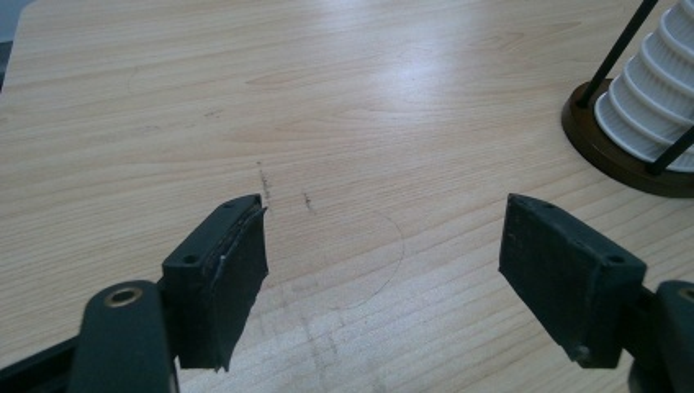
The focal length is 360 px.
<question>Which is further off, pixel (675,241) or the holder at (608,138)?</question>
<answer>holder at (608,138)</answer>
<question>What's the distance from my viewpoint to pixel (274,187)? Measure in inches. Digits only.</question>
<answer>7.9</answer>
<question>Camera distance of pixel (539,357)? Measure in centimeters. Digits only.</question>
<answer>15.4</answer>
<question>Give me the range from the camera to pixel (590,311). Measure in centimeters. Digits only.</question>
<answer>6.9</answer>
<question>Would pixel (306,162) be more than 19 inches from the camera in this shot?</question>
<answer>no</answer>
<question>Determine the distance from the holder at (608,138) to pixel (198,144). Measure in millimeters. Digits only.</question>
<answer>261</answer>
